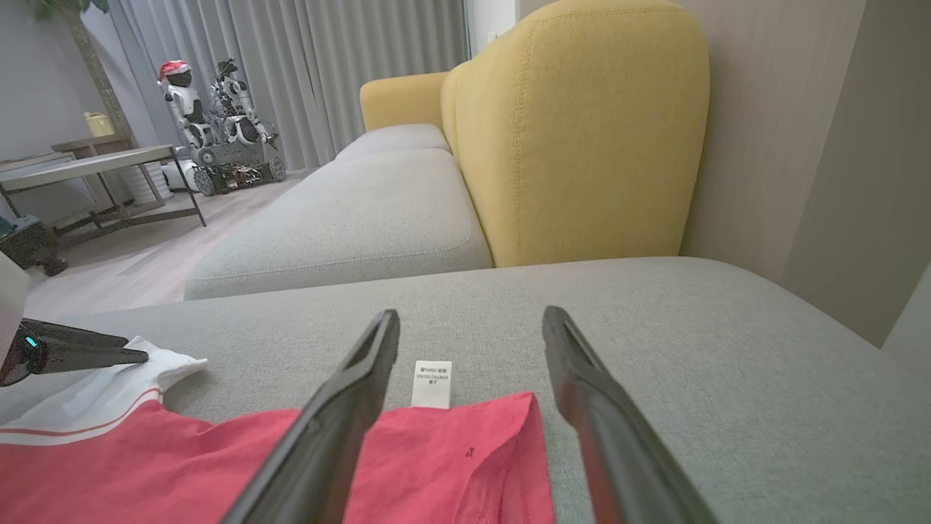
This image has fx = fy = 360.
In this photo, of the yellow backrest and the low table, the more distant one is the low table.
The white label is roughly twenty-six millimetres across.
The depth of the white label is two hundred forty-six millimetres.
